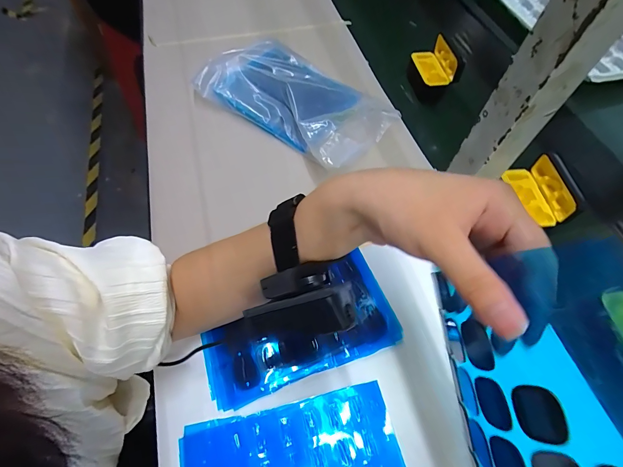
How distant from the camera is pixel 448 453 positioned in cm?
28.7

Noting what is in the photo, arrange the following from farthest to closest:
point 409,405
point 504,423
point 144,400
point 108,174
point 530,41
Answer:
point 108,174
point 409,405
point 144,400
point 530,41
point 504,423

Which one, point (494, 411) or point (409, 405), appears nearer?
point (494, 411)

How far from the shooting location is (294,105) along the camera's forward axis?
1.443 ft

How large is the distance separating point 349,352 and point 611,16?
0.321 metres

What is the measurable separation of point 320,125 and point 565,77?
0.805 feet

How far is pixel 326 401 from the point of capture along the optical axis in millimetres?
302

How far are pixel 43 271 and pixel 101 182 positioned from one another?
1415 mm

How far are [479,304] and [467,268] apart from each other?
16mm

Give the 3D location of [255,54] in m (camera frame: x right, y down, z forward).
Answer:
(-0.091, -0.290, 0.529)

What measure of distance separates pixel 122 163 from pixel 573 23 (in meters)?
1.578

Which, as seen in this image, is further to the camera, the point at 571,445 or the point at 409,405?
the point at 409,405

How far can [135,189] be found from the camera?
141.5 cm

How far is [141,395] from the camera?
0.942 ft

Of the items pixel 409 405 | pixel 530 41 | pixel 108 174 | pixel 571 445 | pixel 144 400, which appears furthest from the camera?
pixel 108 174

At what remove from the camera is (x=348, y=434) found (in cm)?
29.0

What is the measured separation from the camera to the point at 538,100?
0.864ft

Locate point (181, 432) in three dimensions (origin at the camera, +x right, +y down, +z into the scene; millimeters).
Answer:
(-114, 174, 285)

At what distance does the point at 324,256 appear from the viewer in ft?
0.700

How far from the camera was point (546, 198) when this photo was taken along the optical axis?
15.41 inches

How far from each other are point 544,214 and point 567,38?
0.730 feet

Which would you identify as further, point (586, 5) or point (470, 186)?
point (586, 5)

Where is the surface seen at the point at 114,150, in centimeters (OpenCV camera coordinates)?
(-86.7, -36.7, 143.6)
